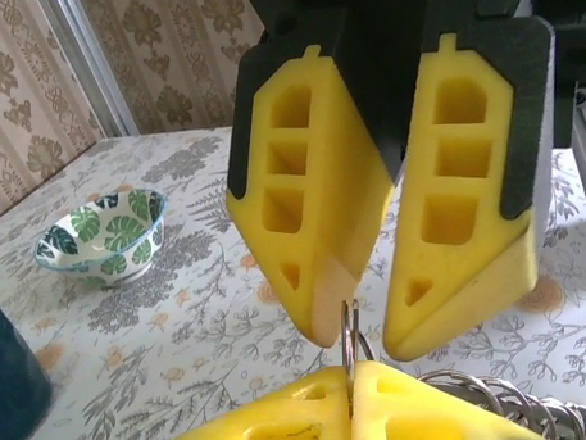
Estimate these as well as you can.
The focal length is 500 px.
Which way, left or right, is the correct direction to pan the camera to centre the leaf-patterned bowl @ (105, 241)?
left

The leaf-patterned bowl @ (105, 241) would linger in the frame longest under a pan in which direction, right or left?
left

